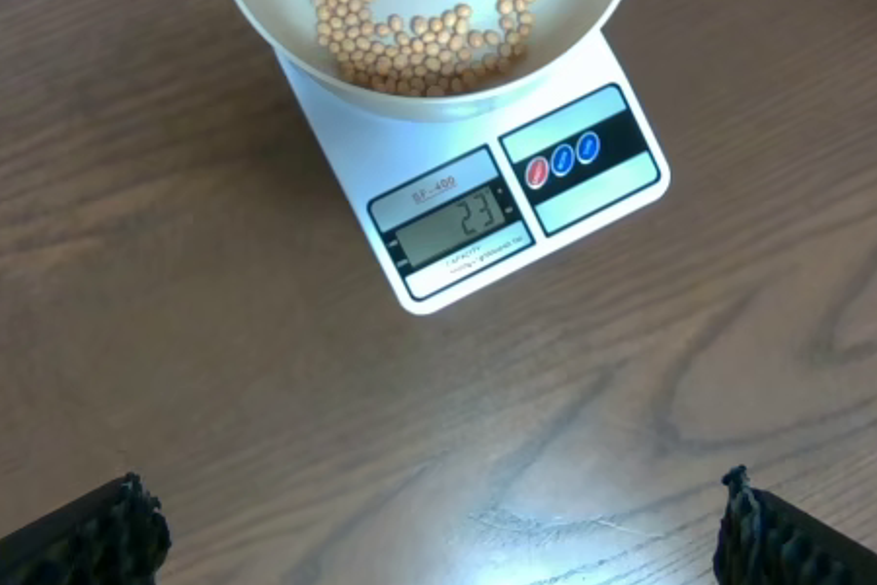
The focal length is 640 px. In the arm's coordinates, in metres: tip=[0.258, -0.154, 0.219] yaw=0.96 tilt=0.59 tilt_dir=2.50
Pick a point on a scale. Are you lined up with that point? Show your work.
Scale: pixel (601, 197)
Where the gripper would land: (435, 428)
Gap right in the image ≈ 0.081 m
Gap up in the image ≈ 0.116 m
Image right, in the arm's axes = (cos(yaw), sin(yaw)) = (cos(0.96), sin(0.96)) = (0.574, 0.819)
Image up, in the arm's axes = (-sin(yaw), cos(yaw)) = (-0.819, 0.574)
Move = gap right * image right + gap up * image up = 0.081 * (0.574, 0.819) + 0.116 * (-0.819, 0.574) = (-0.049, 0.133) m
Goal = tip + move = (0.258, -0.154) + (-0.049, 0.133) = (0.209, -0.021) m
Distance to move = sqrt((-0.049)^2 + 0.133^2) = 0.142 m
Lined up (within 0.02 m)? 0.142 >= 0.02, so no
